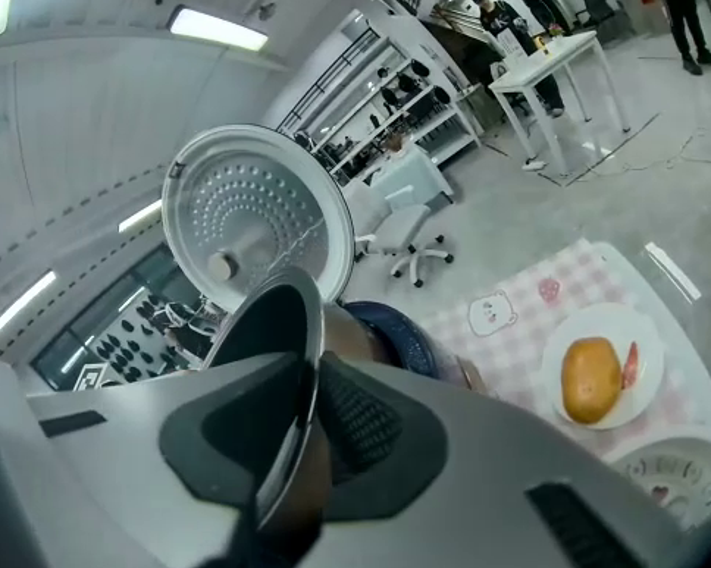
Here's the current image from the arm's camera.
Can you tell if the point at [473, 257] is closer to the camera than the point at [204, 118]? Yes
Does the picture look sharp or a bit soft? A bit soft and blurry.
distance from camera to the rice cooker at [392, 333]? 0.20 meters
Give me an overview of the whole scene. A gripper is holding a shiny metal container in front of an open round lid with a dimpled inner side. To the right is a table with a pink and white checked cloth, a plate holding a brown bread-like item and a small red item, and part of another white dish. Behind them is a bright indoor workspace with a white office chair, shelves, a white table and some people.
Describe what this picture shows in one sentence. A gripper holds the rim of a metal pot or bowl near an open cooker-like appliance, beside a table with a checked cloth and a plate of food-like items.
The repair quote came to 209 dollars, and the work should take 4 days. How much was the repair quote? The repair quote was 209 dollars.
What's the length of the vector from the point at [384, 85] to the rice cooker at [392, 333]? 3.09 meters
